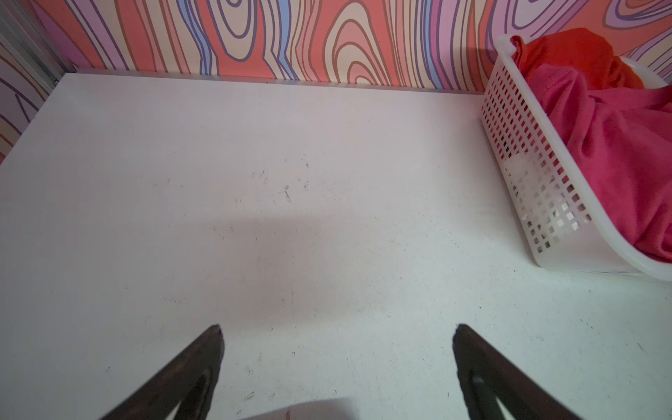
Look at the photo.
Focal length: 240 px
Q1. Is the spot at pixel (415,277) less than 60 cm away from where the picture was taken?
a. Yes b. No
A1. a.

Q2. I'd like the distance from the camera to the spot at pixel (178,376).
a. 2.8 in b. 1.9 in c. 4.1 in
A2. a.

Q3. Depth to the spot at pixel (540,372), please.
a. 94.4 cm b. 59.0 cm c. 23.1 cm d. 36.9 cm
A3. c.

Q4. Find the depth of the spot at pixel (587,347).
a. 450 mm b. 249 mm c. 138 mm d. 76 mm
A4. b.

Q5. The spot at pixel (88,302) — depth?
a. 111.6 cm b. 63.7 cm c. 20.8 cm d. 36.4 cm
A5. c.

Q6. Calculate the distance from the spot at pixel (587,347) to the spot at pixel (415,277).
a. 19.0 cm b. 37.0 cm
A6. a.

